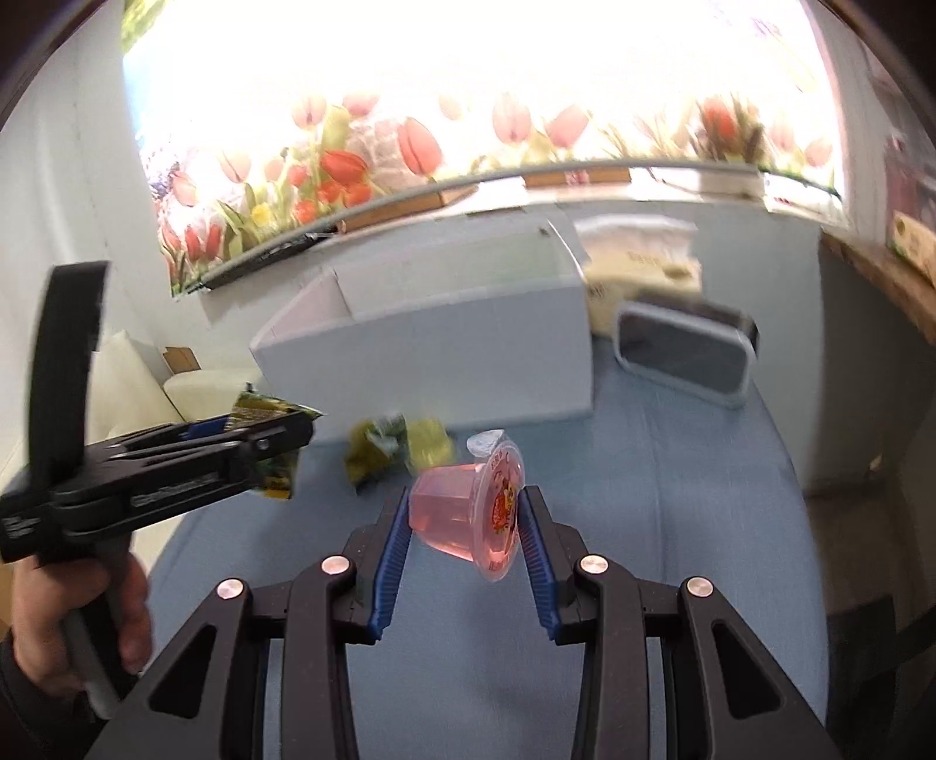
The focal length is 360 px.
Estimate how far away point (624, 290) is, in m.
0.324
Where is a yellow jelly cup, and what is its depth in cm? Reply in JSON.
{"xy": [433, 448], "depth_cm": 28.0}
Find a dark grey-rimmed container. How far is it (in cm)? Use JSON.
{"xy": [685, 354], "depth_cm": 26.3}
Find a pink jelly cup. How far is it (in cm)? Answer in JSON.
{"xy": [465, 512], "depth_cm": 10.4}
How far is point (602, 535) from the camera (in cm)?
20.4
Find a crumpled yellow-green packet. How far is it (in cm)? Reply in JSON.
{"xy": [375, 451], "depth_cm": 27.7}
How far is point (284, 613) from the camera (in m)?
0.061
